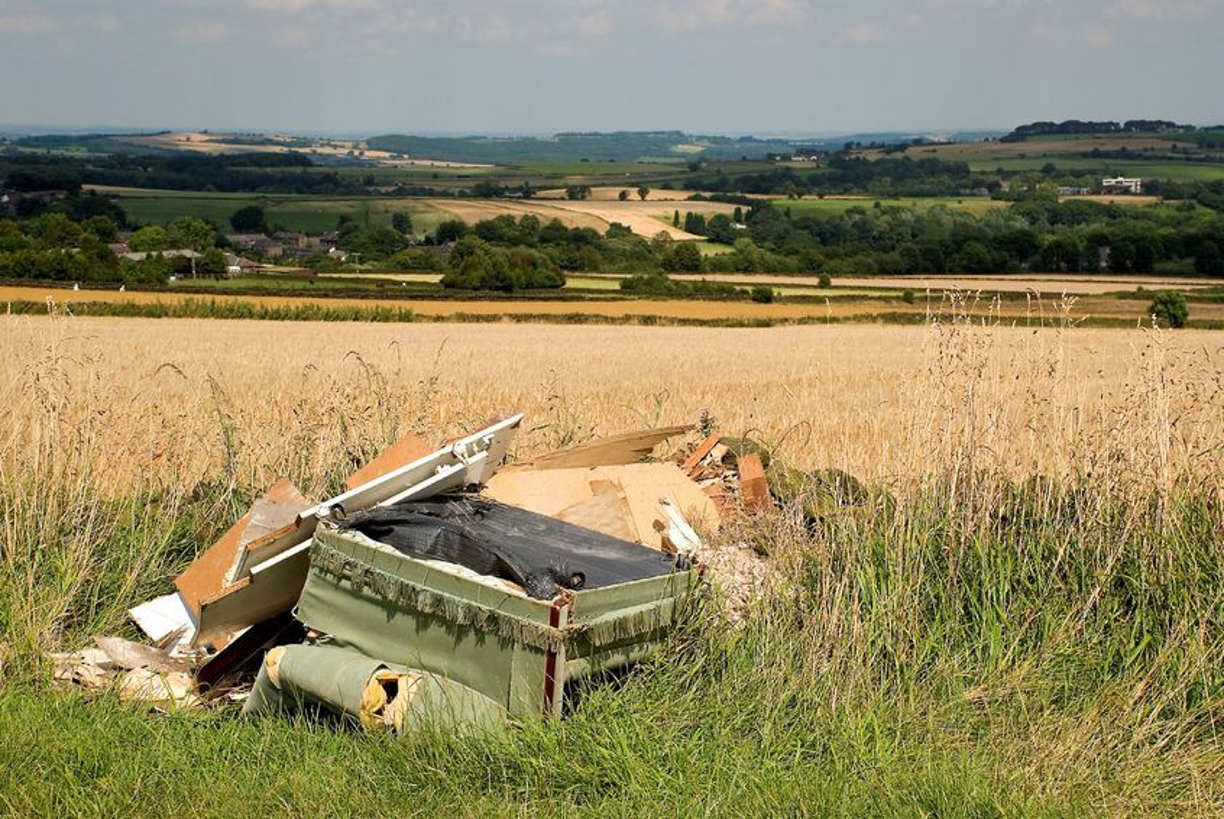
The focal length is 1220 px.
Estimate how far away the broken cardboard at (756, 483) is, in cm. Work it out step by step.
Opposite edges: (748, 454), (759, 513)
Real size ~ 38.9 cm
Size in pixels = sqrt((759 - 748)**2 + (513 - 454)**2) = 60 px
Depth = focal length * real size / size in pixels = 1220 * 38.9 / 60 = 791.0 cm
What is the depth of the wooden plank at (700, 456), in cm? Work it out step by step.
Opposite edges: (716, 433), (685, 472)
Real size ~ 33.8 cm
Size in pixels = sqrt((716 - 685)**2 + (472 - 433)**2) = 50 px
Depth = focal length * real size / size in pixels = 1220 * 33.8 / 50 = 824.7 cm
